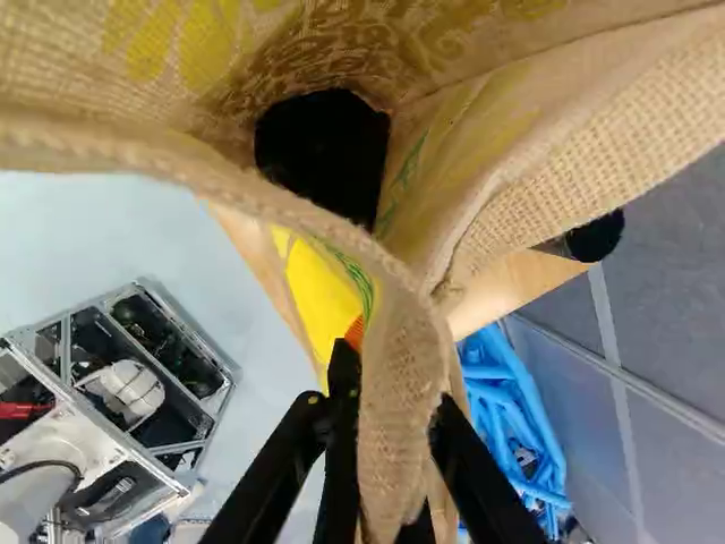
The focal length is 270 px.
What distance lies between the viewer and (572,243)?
33.9cm

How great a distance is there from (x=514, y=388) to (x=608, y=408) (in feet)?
1.315

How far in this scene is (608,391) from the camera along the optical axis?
786mm

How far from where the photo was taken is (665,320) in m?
0.531

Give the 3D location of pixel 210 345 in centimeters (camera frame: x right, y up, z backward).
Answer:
(-69.7, -26.5, -115.3)

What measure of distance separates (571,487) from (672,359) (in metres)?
1.377

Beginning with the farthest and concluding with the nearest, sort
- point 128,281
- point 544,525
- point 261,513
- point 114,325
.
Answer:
point 544,525, point 128,281, point 114,325, point 261,513

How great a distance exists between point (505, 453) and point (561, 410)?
0.442 metres

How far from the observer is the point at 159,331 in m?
0.986

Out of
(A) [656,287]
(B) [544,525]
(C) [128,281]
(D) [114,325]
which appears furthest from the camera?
(B) [544,525]

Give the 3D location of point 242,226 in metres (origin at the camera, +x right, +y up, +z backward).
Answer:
(-0.199, 0.087, -0.412)

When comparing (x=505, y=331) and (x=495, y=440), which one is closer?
(x=505, y=331)

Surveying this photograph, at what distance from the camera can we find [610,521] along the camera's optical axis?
1.196 metres

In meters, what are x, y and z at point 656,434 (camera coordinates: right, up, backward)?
(0.748, -0.400, -0.686)

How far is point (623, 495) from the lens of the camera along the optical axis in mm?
980

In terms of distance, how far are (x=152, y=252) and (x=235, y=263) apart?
293 millimetres

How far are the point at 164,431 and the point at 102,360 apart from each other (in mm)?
263

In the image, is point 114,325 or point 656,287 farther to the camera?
point 114,325

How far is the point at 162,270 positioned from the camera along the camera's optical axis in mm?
1042

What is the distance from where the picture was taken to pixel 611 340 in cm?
69.7

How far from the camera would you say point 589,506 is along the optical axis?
1334mm

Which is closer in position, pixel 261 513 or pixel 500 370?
pixel 261 513

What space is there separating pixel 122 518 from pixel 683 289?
4.538 feet
